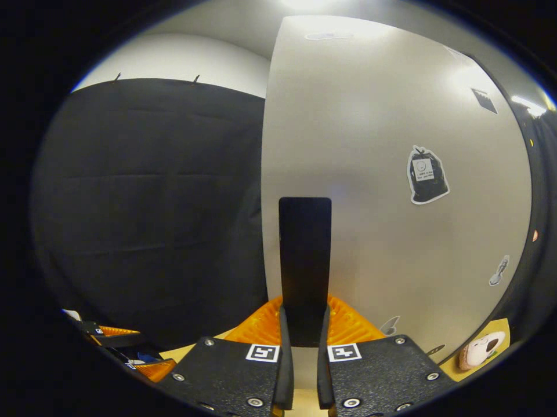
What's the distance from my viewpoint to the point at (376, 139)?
It's roughly 13.4 cm from the lens.
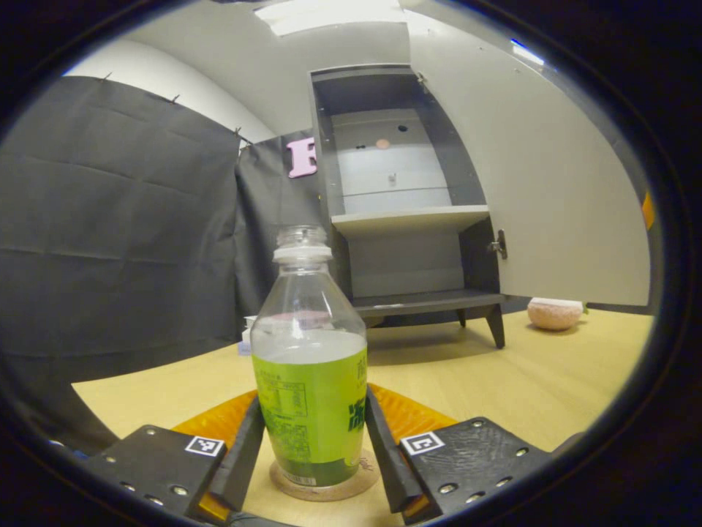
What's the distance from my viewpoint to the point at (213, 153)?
It's roughly 102.4 cm from the lens.
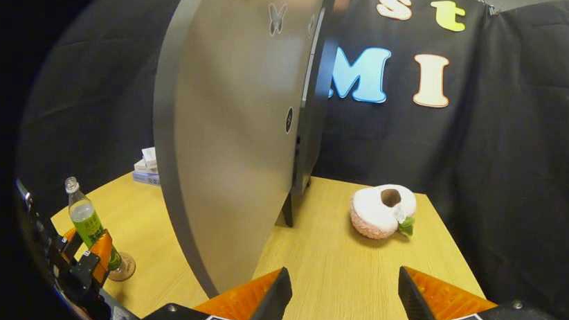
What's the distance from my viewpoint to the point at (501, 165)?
It's roughly 52.9 cm from the lens.
